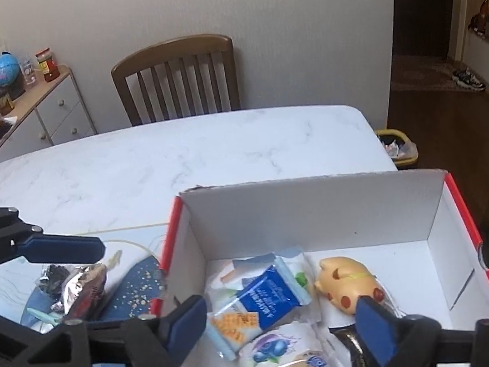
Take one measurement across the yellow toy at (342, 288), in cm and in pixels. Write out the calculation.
Real size ≈ 4.7 cm
Edges: (330, 301), (365, 267)
Size in pixels = sqrt((365 - 330)^2 + (301 - 267)^2) = 49 px
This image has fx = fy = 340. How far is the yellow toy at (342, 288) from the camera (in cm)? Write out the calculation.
Distance from the camera = focal length * real size / size in pixels = 340 * 4.7 / 49 = 32.6 cm
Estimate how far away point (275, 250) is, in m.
0.39
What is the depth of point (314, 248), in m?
0.39
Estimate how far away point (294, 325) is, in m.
0.29
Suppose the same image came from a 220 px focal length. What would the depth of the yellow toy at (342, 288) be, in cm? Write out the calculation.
Distance from the camera = focal length * real size / size in pixels = 220 * 4.7 / 49 = 21.1 cm
